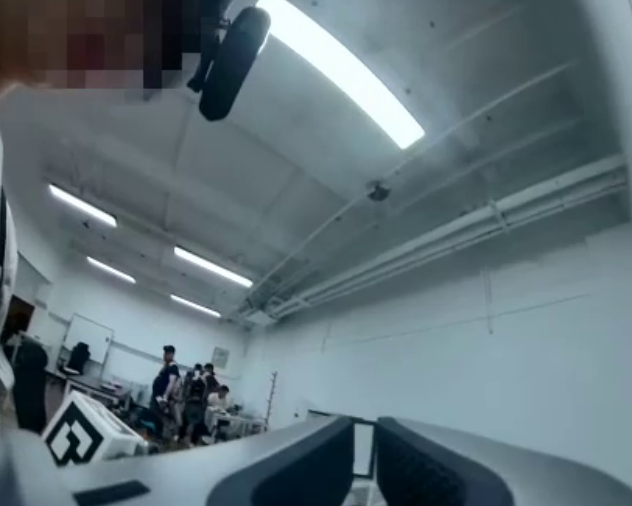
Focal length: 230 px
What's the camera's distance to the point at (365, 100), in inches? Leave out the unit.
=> 50.9
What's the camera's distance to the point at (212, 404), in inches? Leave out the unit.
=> 149.5
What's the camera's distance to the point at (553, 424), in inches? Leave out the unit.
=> 29.0
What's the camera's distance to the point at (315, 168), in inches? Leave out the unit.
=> 111.2
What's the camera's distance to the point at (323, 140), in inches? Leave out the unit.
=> 99.4
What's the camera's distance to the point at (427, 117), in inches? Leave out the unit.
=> 76.2
